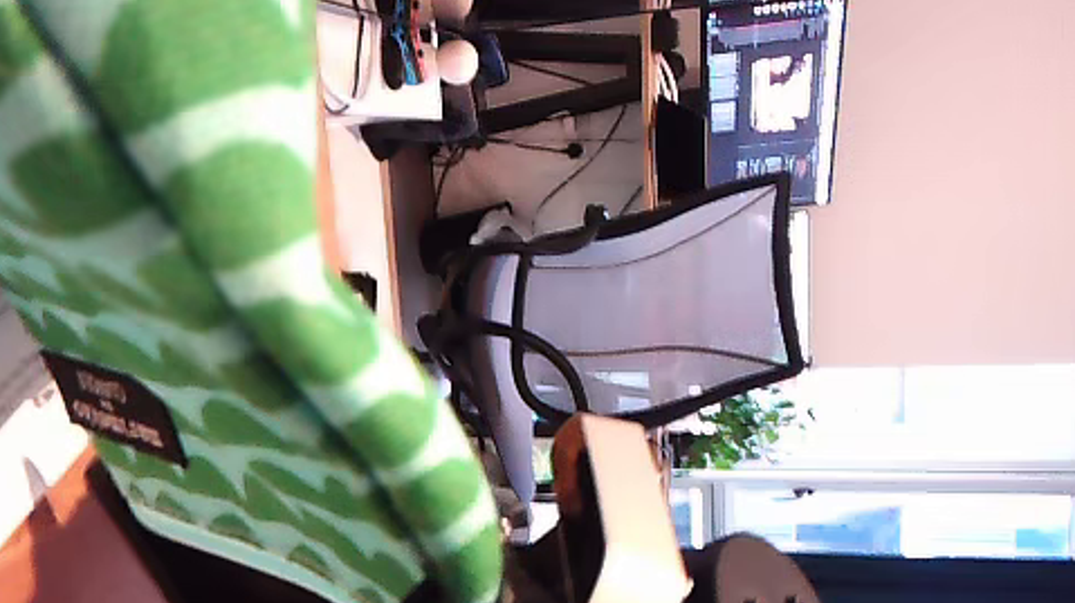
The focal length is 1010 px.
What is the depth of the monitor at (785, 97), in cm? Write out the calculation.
True span ≈ 36.4 cm
Opposite edges: (708, 97), (838, 97)
Apparent span = 838 - 708 = 130 px
Depth = focal length × true span / apparent span = 1010 × 36.4 / 130 = 282.8 cm
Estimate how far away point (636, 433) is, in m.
0.307
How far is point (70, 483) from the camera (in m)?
0.292
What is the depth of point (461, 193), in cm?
323.2
